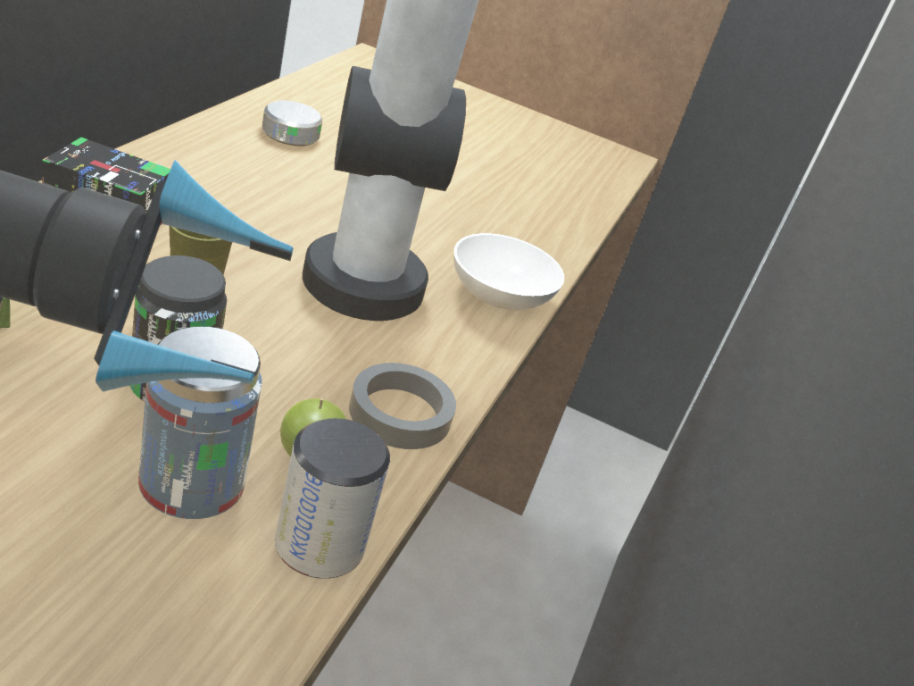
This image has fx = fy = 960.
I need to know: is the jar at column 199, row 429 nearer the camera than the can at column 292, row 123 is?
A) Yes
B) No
A
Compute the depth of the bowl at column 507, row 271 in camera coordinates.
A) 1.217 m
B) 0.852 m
A
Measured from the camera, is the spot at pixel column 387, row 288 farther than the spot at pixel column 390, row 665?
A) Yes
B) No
B
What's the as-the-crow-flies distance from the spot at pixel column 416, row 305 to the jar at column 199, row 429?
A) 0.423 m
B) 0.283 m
A
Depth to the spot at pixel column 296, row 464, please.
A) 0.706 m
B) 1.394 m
A
